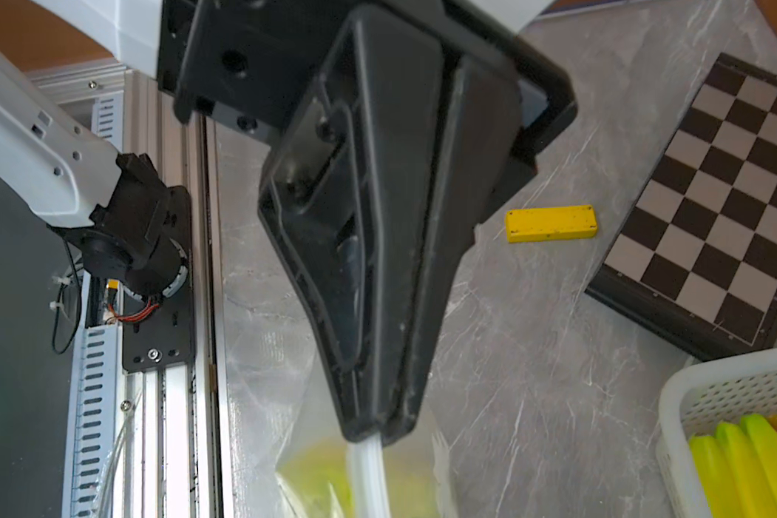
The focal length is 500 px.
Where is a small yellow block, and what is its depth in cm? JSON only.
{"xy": [565, 222], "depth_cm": 52.4}
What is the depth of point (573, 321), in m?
0.501
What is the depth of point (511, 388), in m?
0.480
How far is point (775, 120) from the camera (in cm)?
53.0
